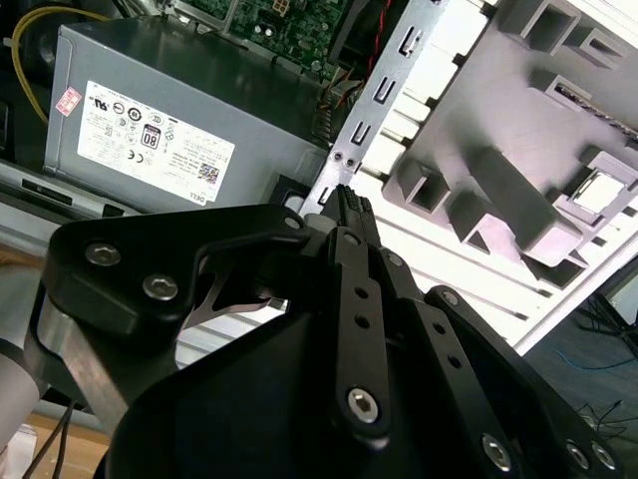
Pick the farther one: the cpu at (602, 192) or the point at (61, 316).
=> the cpu at (602, 192)
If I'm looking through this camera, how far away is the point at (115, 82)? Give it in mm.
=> 193mm
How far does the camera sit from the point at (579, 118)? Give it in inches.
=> 13.4in
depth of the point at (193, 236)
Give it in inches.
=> 3.6in
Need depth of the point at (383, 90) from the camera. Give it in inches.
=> 6.9in
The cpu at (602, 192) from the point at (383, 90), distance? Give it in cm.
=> 29.9cm
